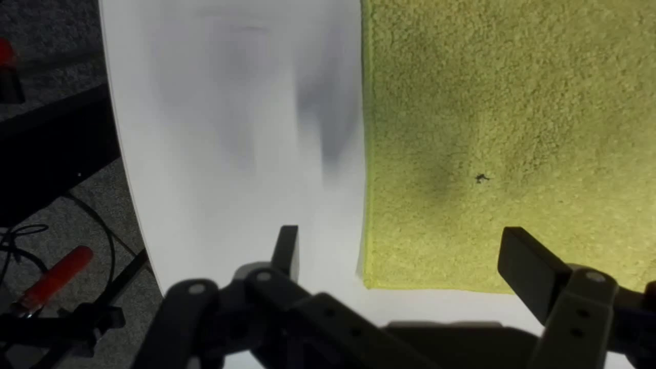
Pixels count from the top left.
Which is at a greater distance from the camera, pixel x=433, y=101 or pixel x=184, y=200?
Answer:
pixel x=184, y=200
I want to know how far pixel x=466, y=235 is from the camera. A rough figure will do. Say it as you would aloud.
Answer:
twenty-one centimetres
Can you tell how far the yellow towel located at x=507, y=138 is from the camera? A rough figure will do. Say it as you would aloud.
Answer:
eighteen centimetres
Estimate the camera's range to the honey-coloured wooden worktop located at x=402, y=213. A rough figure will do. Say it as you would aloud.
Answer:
honey-coloured wooden worktop not visible
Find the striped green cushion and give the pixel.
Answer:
not in view
